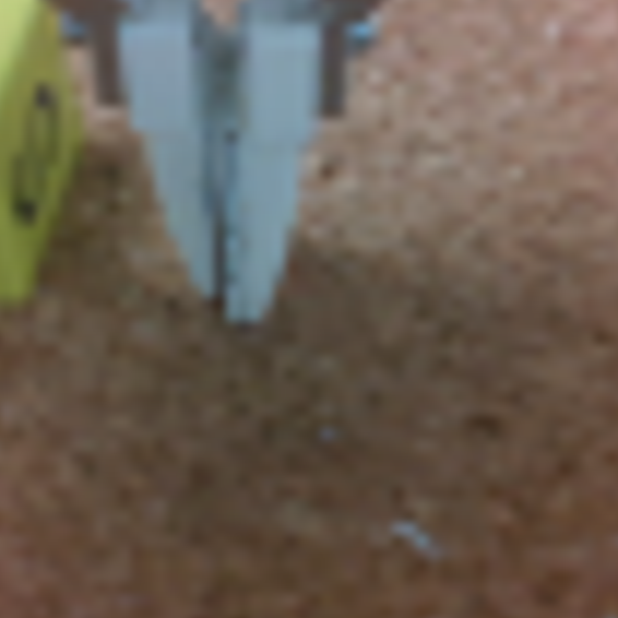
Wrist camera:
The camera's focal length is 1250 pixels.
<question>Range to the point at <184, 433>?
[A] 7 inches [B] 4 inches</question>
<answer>A</answer>
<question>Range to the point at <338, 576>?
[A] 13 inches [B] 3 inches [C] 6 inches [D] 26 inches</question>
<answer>C</answer>
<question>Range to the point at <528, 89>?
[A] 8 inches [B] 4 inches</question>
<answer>A</answer>
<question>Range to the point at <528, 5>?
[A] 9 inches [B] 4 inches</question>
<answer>A</answer>
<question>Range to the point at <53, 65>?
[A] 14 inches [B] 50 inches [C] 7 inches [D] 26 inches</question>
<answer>C</answer>
